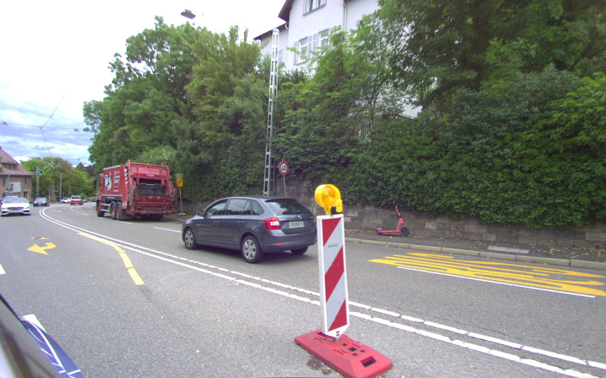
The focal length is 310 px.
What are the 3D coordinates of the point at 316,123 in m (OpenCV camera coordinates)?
(0.75, -2.63, 13.28)

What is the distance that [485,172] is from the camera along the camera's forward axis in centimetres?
901

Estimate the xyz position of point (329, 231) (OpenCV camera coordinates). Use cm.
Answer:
(60, 83, 610)

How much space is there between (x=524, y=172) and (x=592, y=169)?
1.35 meters

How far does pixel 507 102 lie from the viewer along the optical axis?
844cm

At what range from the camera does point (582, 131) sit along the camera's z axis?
7882 mm

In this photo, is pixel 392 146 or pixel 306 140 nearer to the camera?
pixel 392 146

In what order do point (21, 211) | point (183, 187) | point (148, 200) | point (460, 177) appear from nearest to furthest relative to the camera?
point (460, 177), point (148, 200), point (183, 187), point (21, 211)

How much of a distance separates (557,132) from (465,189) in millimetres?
2585

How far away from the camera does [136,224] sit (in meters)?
16.7

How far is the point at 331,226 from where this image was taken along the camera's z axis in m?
6.19

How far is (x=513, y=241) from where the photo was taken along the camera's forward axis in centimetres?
901

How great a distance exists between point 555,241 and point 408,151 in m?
4.58

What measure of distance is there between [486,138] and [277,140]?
29.4ft

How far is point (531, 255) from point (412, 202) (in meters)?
3.68

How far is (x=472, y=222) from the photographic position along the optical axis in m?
9.65

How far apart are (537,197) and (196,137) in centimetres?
1755

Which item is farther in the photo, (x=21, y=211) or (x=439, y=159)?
(x=21, y=211)

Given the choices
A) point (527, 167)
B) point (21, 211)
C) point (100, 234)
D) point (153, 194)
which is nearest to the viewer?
point (527, 167)

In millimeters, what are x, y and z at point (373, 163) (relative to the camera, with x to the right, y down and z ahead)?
(2723, -877, 11390)

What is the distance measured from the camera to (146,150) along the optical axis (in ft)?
88.2

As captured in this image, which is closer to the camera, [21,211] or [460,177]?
[460,177]

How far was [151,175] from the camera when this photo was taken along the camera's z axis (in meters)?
18.6
